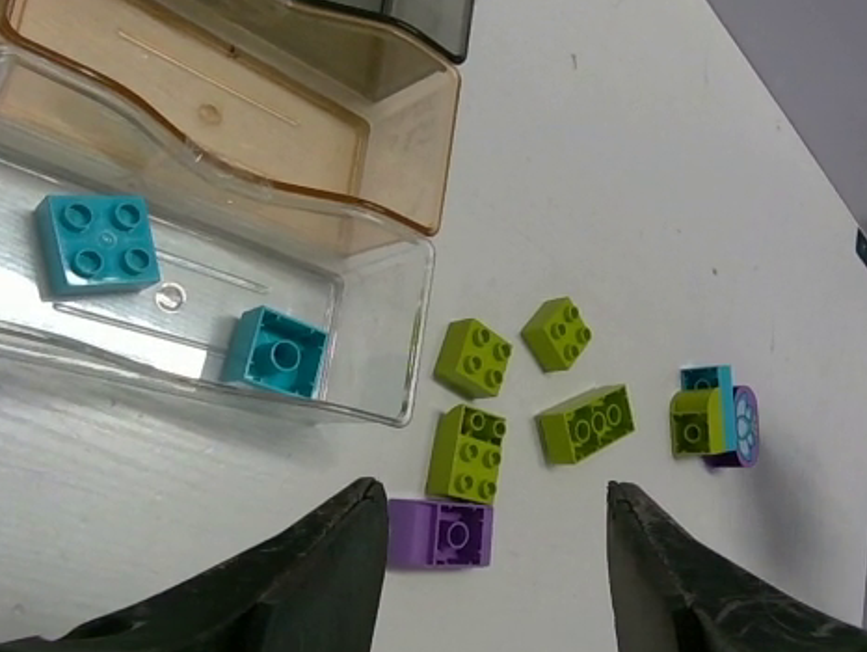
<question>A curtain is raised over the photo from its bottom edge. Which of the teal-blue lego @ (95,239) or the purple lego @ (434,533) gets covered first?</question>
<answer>the purple lego</answer>
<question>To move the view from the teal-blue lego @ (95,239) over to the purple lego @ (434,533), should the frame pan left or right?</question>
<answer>right</answer>
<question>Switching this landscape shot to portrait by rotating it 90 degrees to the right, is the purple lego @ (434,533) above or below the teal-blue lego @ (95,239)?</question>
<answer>below</answer>
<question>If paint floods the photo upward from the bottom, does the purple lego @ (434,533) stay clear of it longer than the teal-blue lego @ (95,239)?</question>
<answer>no</answer>
